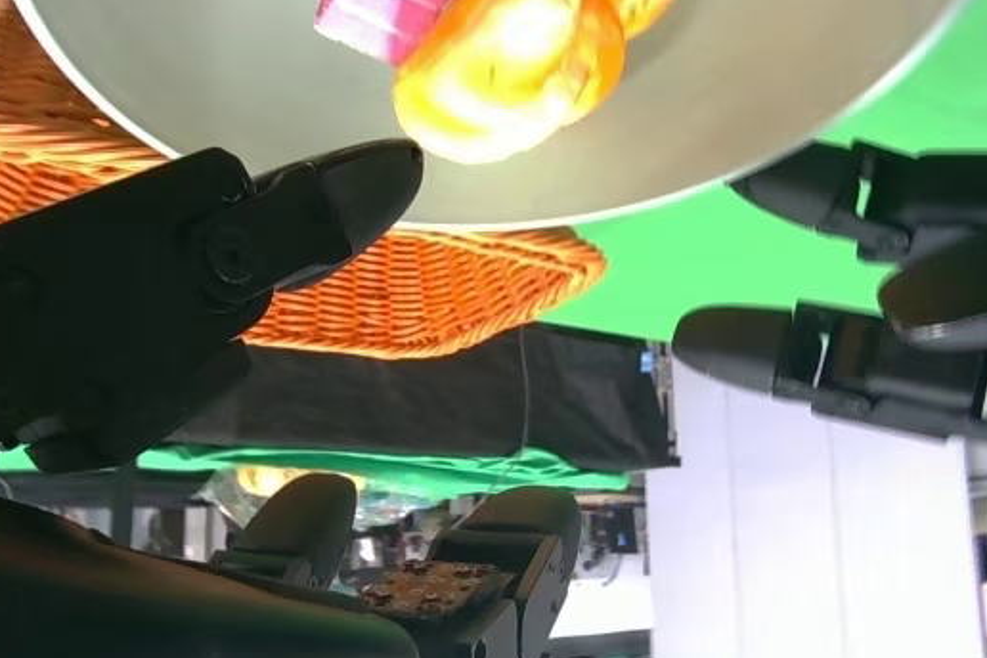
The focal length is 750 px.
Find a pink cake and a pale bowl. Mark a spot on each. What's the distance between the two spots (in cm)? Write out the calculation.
Pink cake: pixel (381, 8), depth ≈ 18.7 cm
Pale bowl: pixel (781, 94), depth ≈ 20.9 cm
Offset in the image plane ≈ 11.2 cm
Depth offset = 20.9 − 18.7 = 2.2 cm
Straight-line distance = √(offset in the image plane² + depth offset²) = √(11.2² + 2.2²) = 11.4 cm
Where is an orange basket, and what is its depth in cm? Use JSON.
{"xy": [400, 295], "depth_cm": 47.3}
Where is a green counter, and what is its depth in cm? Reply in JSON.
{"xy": [685, 247], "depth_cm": 53.1}
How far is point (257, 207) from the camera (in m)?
0.083
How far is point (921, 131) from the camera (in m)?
0.383
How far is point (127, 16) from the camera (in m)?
0.185
